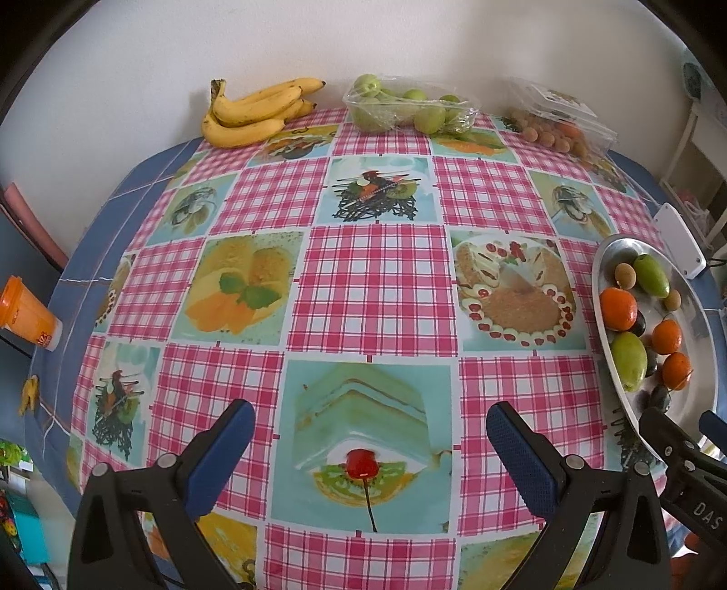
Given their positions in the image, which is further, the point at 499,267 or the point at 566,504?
the point at 499,267

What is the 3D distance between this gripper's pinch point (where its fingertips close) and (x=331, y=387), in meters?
0.06

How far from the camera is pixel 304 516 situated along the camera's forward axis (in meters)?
0.14

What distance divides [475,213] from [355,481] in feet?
0.81

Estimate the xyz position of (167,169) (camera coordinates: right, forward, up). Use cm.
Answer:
(-38.1, 37.0, 28.7)

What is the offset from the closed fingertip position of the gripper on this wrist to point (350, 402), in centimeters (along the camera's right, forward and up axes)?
(-1.1, 4.4, -1.9)

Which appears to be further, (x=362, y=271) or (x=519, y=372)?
(x=362, y=271)

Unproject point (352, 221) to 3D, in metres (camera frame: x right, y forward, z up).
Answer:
(-0.015, 0.246, 0.091)

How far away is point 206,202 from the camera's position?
0.947 ft

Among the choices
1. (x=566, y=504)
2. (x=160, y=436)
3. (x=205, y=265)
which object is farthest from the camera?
(x=205, y=265)

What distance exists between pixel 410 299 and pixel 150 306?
0.845ft

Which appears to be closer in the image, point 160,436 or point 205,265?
point 160,436

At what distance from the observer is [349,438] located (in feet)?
0.54

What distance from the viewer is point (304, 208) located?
26.0 cm

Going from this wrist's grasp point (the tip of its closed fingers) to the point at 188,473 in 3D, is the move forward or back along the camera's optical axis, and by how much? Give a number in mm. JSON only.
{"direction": "back", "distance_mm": 73}

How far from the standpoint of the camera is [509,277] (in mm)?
209

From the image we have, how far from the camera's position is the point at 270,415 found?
173 millimetres

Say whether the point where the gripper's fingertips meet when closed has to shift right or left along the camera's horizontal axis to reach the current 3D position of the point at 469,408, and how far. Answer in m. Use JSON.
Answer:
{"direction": "right", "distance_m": 0.066}

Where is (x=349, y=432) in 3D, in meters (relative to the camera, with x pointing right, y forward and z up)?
(-0.012, 0.165, -0.071)

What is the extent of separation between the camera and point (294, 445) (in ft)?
0.54

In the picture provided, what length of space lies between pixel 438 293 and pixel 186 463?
191 millimetres

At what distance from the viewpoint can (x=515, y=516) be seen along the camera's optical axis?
128 mm

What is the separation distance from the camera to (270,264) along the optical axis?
23.1 cm

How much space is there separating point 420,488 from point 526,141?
469 mm

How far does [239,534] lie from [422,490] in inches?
5.04

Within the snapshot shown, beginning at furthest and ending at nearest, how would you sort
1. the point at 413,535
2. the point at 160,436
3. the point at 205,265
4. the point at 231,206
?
the point at 231,206
the point at 205,265
the point at 160,436
the point at 413,535

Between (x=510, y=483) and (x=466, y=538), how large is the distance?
0.04 meters
